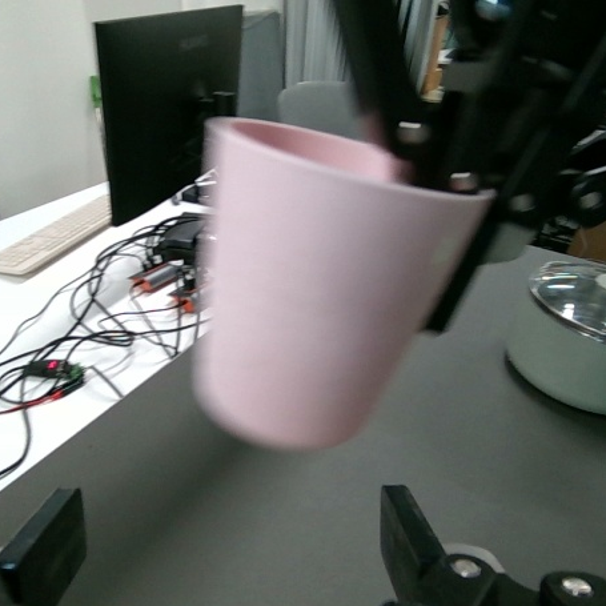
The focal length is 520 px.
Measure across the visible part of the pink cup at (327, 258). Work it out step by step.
Physical span ~ 11.4 cm
Edges: (284, 446), (355, 142)
Span in pixels = sqrt((355 - 284)**2 + (446 - 142)**2) = 312 px
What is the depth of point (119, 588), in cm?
53.2
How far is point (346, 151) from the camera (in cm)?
18.9
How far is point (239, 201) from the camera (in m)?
0.147
